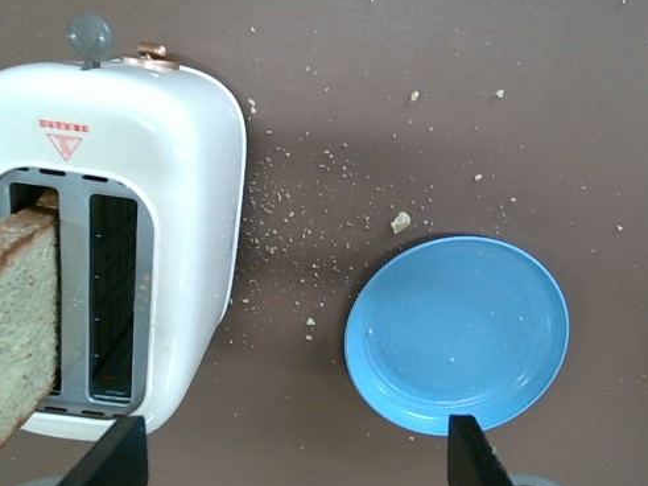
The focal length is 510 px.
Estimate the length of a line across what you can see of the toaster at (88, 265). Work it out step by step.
Real size ~ 22.1 cm
Opposite edges: (88, 56), (88, 439)
Size in pixels = 439 - 56 = 383 px
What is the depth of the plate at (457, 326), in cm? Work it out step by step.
Real size ~ 19.6 cm
Opposite edges: (346, 350), (568, 318)
Size in pixels = sqrt((568 - 346)**2 + (350 - 318)**2) = 224 px
Depth = focal length * real size / size in pixels = 510 * 19.6 / 224 = 44.6 cm
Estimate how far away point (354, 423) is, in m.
0.501
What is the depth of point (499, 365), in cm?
47.5
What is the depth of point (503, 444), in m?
0.513
